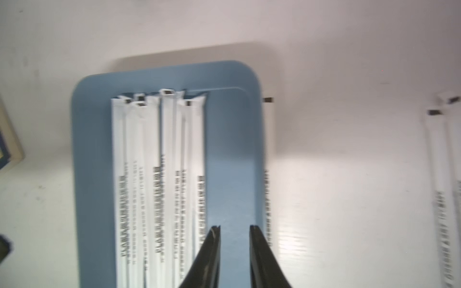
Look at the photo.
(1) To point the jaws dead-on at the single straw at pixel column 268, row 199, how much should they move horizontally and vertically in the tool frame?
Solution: right by 38mm, then down by 34mm
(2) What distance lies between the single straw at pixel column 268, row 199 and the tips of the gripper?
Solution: 80mm
